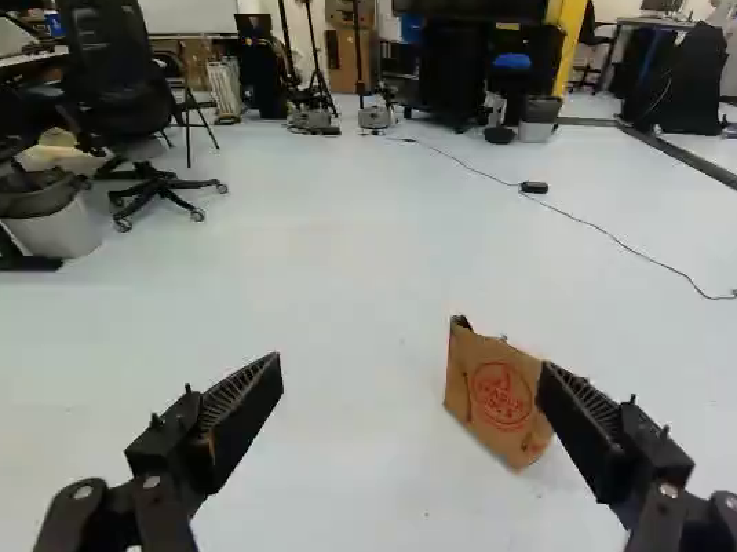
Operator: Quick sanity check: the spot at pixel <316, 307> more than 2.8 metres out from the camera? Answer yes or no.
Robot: No.
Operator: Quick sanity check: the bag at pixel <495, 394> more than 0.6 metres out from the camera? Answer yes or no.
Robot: Yes.
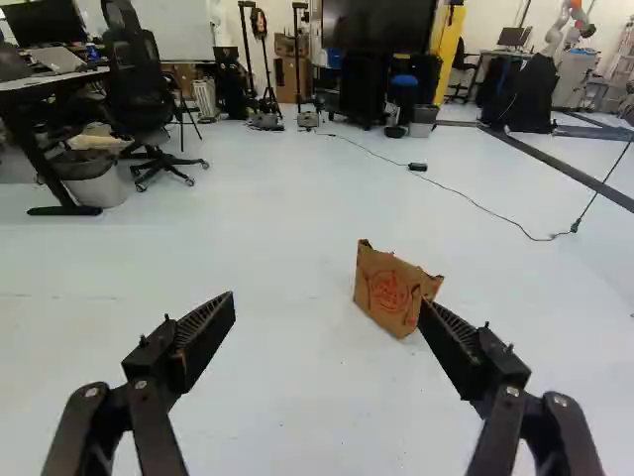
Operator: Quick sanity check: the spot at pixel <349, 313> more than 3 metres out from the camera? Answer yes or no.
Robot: No.
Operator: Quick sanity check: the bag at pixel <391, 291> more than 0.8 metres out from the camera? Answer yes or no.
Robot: Yes.
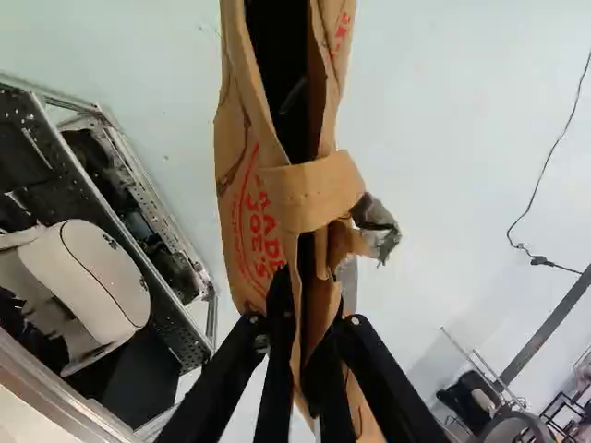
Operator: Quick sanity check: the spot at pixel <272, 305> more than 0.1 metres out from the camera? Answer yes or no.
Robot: Yes.
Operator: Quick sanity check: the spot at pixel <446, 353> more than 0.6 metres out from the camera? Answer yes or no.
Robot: Yes.
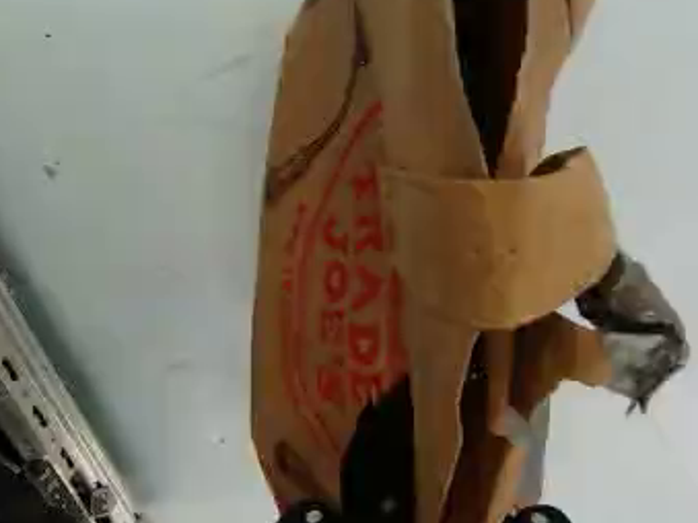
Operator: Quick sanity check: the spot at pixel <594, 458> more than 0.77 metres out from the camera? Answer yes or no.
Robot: No.
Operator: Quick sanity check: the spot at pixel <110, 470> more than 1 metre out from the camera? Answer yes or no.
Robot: No.
